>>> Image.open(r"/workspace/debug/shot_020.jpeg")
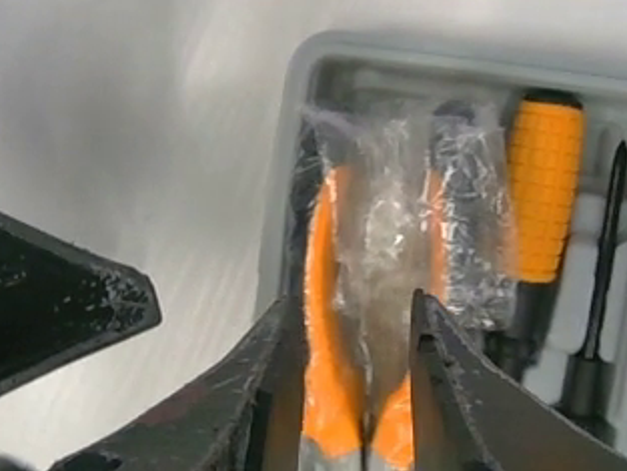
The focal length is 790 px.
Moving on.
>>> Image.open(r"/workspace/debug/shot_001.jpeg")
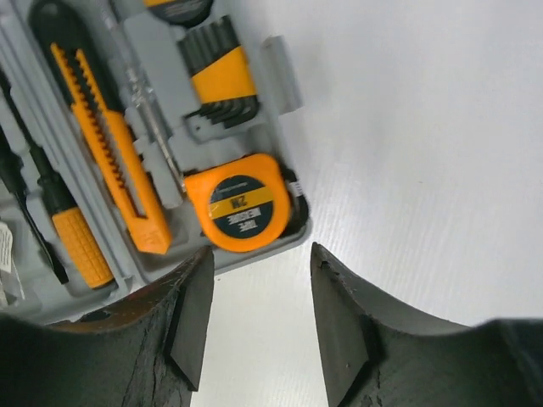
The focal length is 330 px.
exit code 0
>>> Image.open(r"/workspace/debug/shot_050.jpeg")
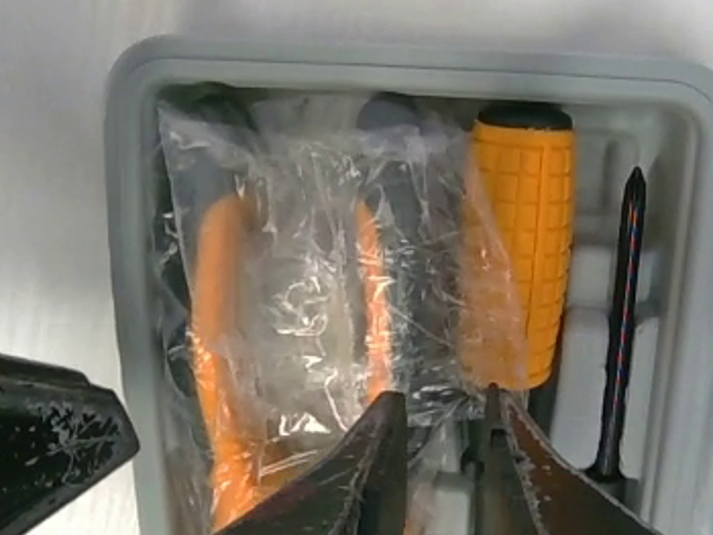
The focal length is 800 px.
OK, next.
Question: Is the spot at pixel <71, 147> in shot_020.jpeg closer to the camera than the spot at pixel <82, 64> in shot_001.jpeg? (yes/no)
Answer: No

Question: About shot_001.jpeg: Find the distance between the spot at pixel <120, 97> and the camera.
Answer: Approx. 19.8 cm

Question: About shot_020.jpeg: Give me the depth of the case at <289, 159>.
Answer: Approx. 24.2 cm

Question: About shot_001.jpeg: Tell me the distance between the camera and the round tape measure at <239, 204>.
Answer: Approx. 20.5 cm

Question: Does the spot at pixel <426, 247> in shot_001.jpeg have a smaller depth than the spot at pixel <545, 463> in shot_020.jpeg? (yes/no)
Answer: No

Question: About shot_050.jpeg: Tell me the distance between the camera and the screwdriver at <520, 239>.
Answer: Approx. 14.4 cm

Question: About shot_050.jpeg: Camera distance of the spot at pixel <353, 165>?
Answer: Approx. 15.2 cm

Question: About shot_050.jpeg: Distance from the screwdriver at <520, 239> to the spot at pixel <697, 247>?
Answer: Approx. 3.3 cm

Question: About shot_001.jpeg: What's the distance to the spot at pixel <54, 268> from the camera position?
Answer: Approx. 21.4 cm

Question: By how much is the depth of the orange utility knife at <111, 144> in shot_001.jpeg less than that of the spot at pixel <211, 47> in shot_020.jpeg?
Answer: 6.9 cm

